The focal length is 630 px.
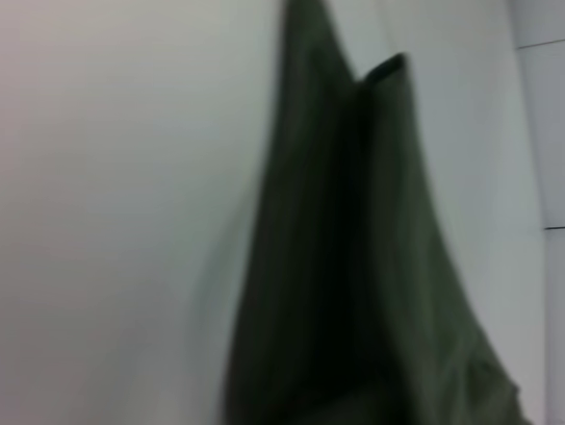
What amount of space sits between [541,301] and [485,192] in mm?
471

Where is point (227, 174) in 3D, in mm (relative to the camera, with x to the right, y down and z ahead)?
(-16, -11, 186)

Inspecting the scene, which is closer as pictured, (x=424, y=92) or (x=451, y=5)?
(x=424, y=92)

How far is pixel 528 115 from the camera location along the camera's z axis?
1017mm

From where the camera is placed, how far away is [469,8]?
2.007 ft

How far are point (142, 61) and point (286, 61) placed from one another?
0.083 metres

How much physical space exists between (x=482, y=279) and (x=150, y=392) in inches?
18.14

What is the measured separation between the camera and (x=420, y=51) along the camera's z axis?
0.423m

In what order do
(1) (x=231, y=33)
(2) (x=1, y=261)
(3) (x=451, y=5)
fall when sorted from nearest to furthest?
1. (2) (x=1, y=261)
2. (1) (x=231, y=33)
3. (3) (x=451, y=5)

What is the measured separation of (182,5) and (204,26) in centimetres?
1.1

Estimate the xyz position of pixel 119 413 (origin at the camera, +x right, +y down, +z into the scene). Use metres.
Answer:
(-0.035, 0.043, 0.136)

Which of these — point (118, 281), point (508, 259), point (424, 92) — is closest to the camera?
point (118, 281)

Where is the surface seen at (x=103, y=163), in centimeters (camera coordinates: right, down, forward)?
(-3.9, -1.1, 14.0)

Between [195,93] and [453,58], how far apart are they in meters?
0.392

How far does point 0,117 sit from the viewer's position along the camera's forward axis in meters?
0.117

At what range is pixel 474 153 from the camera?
0.576 meters

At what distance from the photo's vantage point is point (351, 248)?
258 millimetres

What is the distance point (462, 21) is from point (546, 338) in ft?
2.192

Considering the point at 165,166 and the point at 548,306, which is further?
the point at 548,306

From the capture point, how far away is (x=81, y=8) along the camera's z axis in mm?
139

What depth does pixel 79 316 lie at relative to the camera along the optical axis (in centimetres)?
12.9

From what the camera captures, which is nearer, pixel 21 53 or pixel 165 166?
pixel 21 53

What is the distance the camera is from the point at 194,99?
175 millimetres
